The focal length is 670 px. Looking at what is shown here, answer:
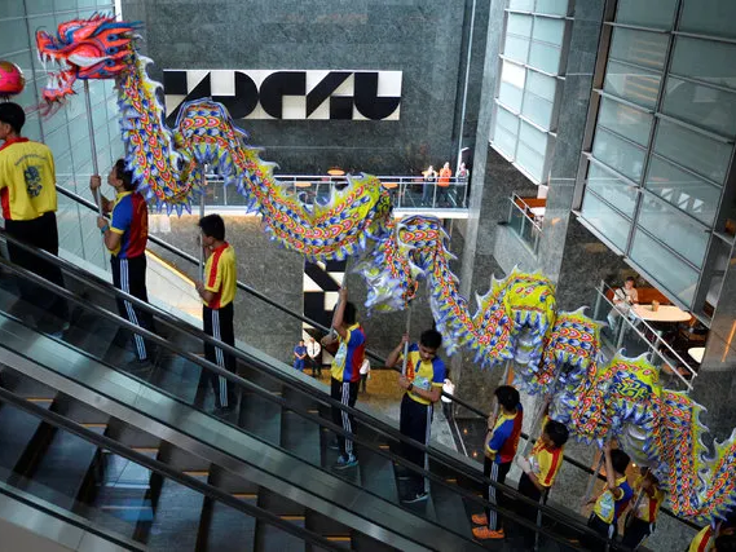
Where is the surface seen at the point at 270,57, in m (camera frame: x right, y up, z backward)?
(-1.82, 4.11, -12.65)

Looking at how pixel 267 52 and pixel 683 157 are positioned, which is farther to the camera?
pixel 267 52

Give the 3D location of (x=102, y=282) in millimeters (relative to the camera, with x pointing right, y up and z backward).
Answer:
(-1568, -38, -3994)

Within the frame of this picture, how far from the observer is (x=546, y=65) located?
373 inches

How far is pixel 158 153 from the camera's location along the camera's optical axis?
437 centimetres

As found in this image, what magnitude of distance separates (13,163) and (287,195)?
5.65 ft

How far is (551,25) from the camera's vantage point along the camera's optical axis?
9274mm

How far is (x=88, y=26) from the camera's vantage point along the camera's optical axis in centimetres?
402

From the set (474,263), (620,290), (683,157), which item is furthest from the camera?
(474,263)

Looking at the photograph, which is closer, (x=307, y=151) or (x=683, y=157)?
(x=683, y=157)

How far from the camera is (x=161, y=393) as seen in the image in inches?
157

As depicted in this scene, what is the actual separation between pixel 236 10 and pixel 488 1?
4683 mm

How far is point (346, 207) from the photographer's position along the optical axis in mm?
4667

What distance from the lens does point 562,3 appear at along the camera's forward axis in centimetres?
892

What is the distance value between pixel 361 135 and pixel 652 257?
25.3 feet

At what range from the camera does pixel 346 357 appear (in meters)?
4.84

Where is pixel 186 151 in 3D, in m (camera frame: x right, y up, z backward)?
(-1.20, 0.83, -4.48)

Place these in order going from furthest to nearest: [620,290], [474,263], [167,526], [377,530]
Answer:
1. [474,263]
2. [620,290]
3. [377,530]
4. [167,526]

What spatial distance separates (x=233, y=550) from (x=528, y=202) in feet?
29.9

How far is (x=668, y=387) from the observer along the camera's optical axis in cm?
668

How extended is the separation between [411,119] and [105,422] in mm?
10468

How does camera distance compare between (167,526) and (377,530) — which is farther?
(377,530)

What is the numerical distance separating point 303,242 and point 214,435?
144cm
